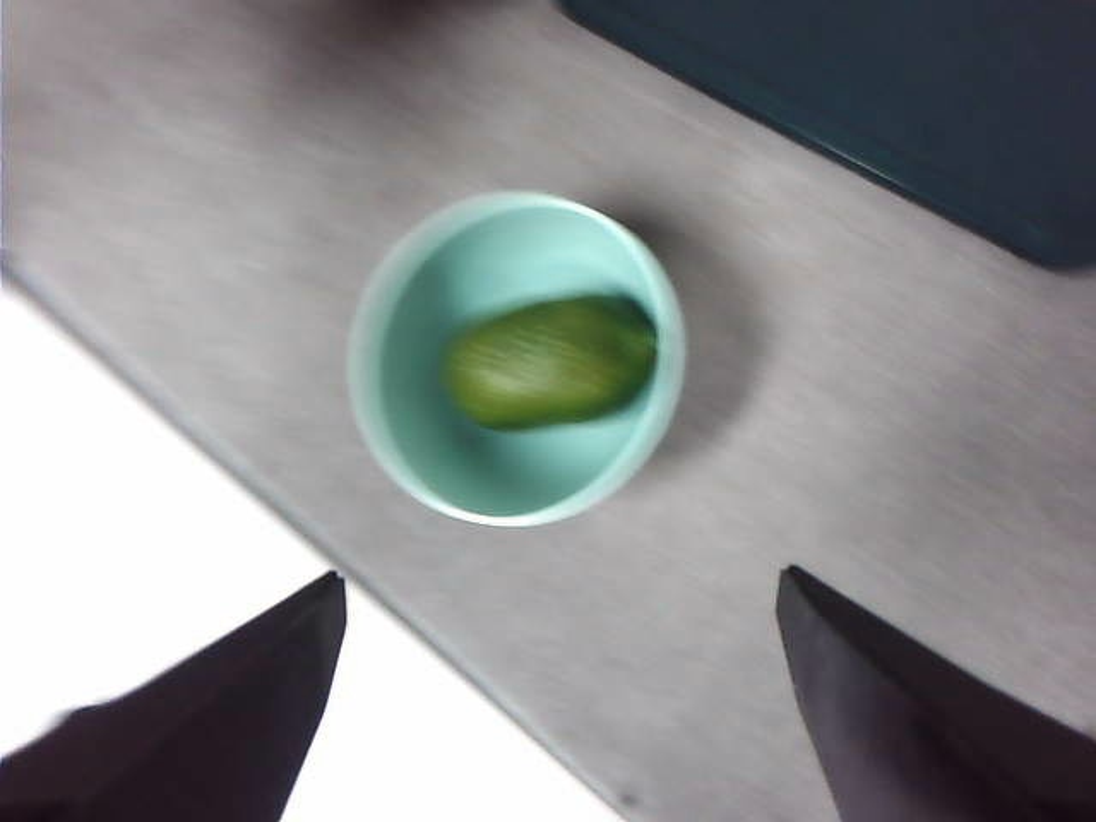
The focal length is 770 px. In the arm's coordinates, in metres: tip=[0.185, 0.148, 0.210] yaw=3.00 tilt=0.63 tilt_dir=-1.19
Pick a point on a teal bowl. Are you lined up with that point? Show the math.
Teal bowl: pixel (492, 256)
Where the gripper would land if lowered straight down: (726, 563)
Offset right in the image ≈ -0.083 m
Offset up in the image ≈ 0.119 m
Image right, in the arm's axes = (cos(yaw), sin(yaw)) = (cos(3.00), sin(3.00)) = (-0.990, 0.141)
Image up, in the arm's axes = (-sin(yaw), cos(yaw)) = (-0.141, -0.990)
Move = offset right × image right + offset up × image up = -0.083 × (-0.990, 0.141) + 0.119 × (-0.141, -0.990) = (0.065, -0.130) m
Target = tip + move = (0.185, 0.148) + (0.065, -0.130) = (0.250, 0.018) m
Distance to move = √(0.065² + (-0.130)²) = 0.145 m
Lined up (within 0.02 m)? 0.145 ≥ 0.02, so no
